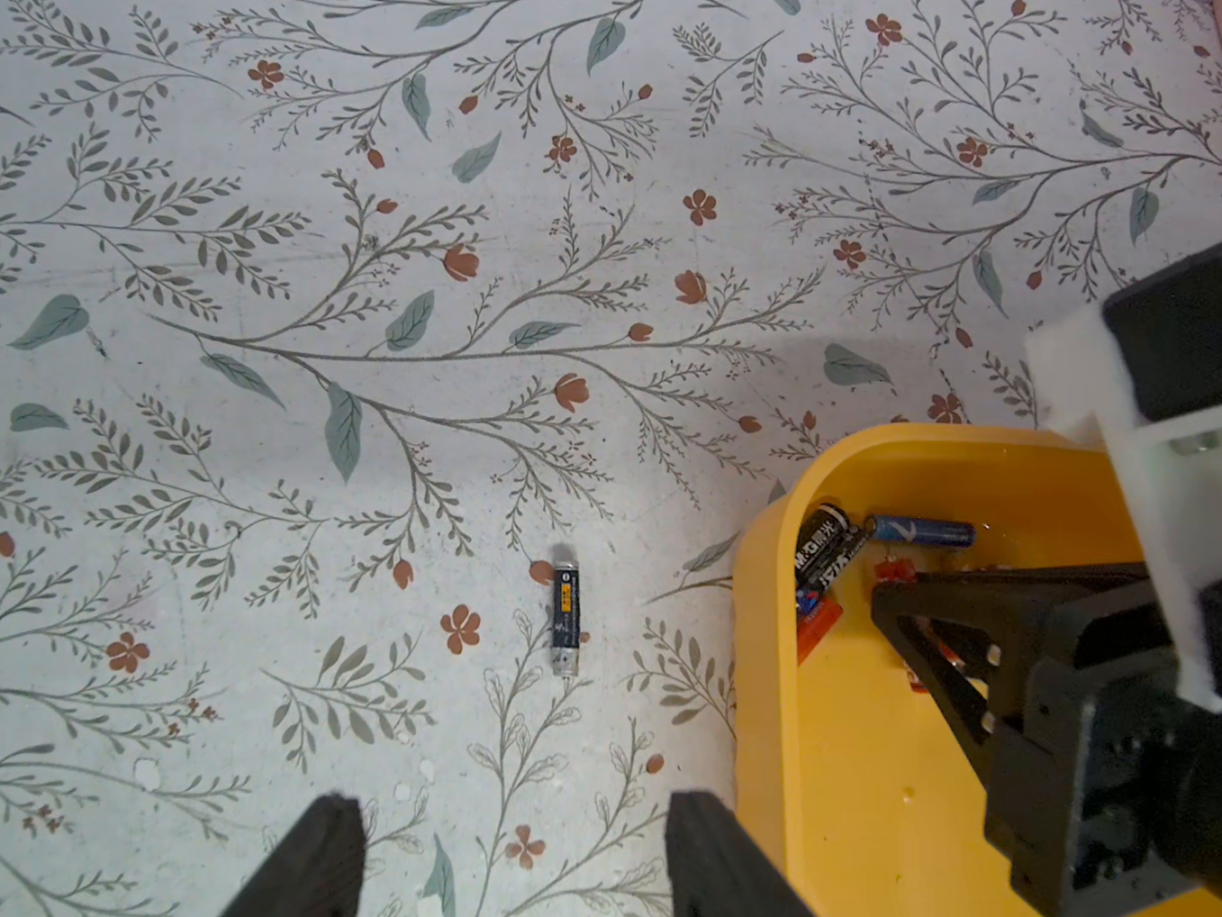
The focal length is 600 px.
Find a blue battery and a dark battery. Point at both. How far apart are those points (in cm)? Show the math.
Blue battery: pixel (887, 527), depth ≈ 24.9 cm
Dark battery: pixel (827, 527), depth ≈ 24.3 cm
Offset across the image ≈ 2.8 cm
Depth offset = 24.9 - 24.3 = 0.6 cm
Total distance = √(offset across the image² + depth offset²) = √(2.8² + 0.6²) = 2.9 cm
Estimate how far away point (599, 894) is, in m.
0.225
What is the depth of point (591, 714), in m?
0.238
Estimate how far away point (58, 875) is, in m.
0.215
